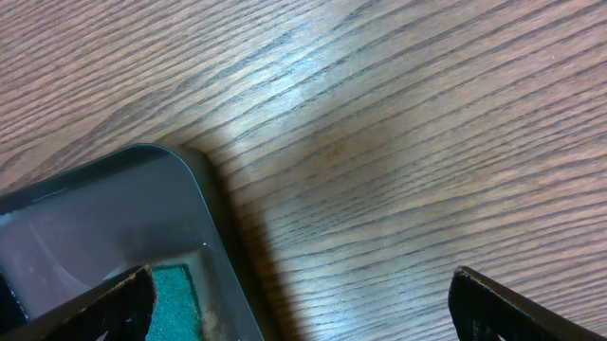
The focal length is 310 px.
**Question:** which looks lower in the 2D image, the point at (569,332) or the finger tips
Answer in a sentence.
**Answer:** The point at (569,332) is lower in the 2D image.

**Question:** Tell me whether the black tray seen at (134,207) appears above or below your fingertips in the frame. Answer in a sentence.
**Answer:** In the frame, the black tray seen at (134,207) is above the fingertips.

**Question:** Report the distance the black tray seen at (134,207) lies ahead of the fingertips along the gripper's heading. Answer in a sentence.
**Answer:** The approach depth from the fingertips to the black tray seen at (134,207) is about 0.097 meters.

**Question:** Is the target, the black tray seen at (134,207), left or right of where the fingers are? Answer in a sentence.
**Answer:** To reach the black tray seen at (134,207), the hand has to go left.

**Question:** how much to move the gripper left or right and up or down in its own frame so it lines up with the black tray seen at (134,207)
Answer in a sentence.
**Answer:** The alignment correction needed for the black tray seen at (134,207) in the end effector's frame is 0.108 meters to the left and 0.034 meters down.

